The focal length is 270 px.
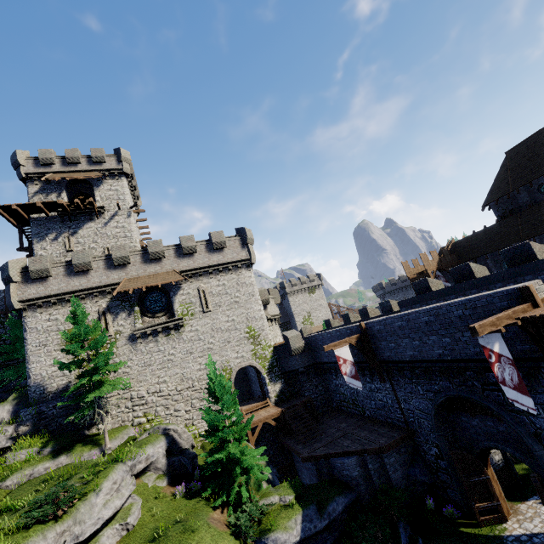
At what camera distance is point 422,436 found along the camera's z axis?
53.8 ft

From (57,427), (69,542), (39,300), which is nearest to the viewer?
(69,542)

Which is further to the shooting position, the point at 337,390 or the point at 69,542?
the point at 337,390

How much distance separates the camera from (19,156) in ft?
97.7

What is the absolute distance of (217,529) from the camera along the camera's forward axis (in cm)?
1271

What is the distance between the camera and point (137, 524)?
43.5ft

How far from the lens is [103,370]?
1841 cm

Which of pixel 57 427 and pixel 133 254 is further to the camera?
pixel 133 254

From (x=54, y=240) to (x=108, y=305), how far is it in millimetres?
12094

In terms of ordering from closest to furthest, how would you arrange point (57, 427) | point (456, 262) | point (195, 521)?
1. point (195, 521)
2. point (57, 427)
3. point (456, 262)

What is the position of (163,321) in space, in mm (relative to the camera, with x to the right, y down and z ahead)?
(-9612, 4410, 24125)

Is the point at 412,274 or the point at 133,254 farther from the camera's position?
the point at 412,274

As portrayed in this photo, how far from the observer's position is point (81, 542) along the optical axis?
11.6 m

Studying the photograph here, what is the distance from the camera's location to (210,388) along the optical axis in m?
17.1

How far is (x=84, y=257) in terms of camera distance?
23516 mm

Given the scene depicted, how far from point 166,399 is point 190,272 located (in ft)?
36.8

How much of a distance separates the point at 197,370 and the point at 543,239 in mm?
37524

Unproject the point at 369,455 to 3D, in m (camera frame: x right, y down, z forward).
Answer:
(5.83, 10.97, 16.30)

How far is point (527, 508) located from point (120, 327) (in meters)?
28.8

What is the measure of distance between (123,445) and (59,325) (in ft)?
36.5

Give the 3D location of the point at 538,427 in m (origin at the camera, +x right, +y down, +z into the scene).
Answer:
(10.56, 6.18, 10.78)

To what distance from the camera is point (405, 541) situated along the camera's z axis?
1310 centimetres

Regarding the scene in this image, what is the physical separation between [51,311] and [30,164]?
62.8 feet
